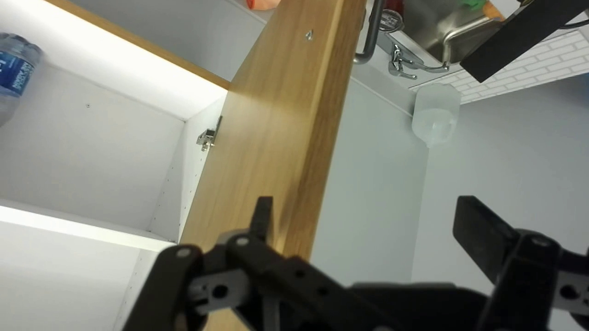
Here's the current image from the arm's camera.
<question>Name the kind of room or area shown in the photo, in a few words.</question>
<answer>A kitchen or kitchenette</answer>
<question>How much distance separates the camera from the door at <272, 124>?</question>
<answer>25.3 cm</answer>
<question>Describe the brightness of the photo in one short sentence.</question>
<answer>The photo is brightly lit, with some pale surfaces looking washed out.</answer>
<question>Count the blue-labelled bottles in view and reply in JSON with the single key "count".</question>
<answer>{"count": 1}</answer>
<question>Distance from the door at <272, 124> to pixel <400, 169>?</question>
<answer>123.4 cm</answer>
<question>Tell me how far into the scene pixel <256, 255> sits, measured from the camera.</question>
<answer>10.7 cm</answer>
